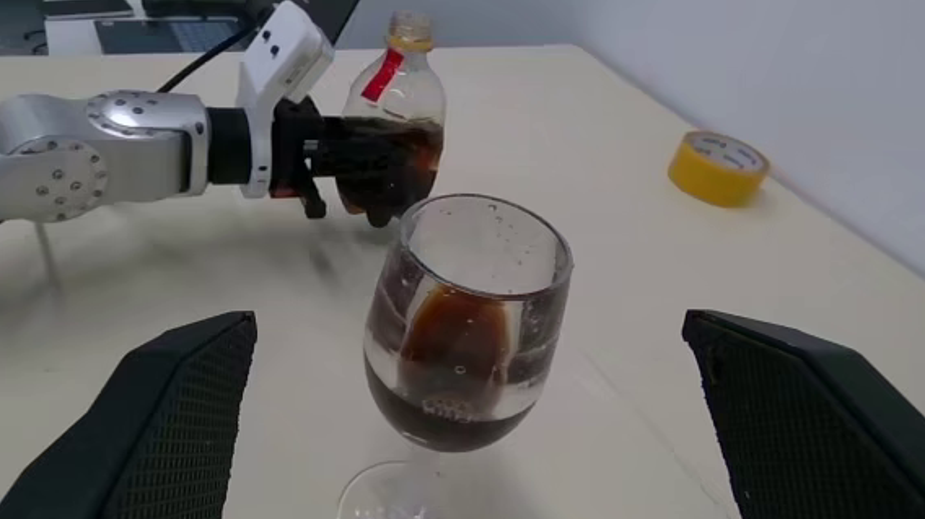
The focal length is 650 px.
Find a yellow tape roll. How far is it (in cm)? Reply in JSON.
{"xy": [715, 168], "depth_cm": 60.4}
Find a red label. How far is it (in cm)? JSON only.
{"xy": [393, 59], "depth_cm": 40.7}
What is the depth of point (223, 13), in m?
1.072
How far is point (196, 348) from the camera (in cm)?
7.9
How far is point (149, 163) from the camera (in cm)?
35.6
